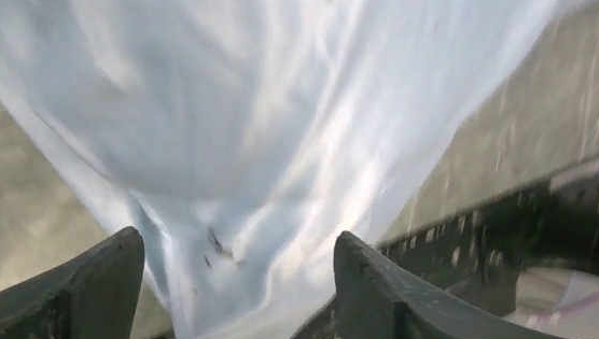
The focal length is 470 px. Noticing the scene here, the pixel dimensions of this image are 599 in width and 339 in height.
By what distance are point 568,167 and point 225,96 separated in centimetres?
47.1

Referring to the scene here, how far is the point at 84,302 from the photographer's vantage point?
3.63 inches

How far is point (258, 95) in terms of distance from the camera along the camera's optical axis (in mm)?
181

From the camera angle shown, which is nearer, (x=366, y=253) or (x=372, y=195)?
(x=366, y=253)

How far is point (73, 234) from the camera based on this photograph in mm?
269

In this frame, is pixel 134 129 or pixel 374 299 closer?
pixel 374 299

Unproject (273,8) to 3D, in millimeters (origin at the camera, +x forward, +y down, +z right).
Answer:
(169, -58, -10)

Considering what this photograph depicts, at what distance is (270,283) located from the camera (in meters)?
0.235

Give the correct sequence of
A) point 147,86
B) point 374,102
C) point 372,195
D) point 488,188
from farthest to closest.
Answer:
point 488,188
point 372,195
point 374,102
point 147,86

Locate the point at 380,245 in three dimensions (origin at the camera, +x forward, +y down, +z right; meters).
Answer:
(0.398, 0.065, 0.068)

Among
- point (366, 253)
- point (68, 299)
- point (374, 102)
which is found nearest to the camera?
point (68, 299)

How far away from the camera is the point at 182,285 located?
24.4 centimetres

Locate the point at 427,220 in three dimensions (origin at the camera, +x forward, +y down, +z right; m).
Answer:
(0.423, 0.045, 0.112)

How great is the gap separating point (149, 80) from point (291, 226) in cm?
9.2

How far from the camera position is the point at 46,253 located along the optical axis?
0.262 meters

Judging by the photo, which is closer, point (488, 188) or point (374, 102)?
point (374, 102)

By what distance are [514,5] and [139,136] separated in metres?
0.178

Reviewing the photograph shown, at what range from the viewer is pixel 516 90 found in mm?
467

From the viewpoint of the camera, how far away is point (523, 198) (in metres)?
0.491

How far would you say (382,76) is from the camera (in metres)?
0.200

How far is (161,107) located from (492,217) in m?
0.382

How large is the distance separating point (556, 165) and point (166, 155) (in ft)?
1.497

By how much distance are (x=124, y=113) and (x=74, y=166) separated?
0.336 ft
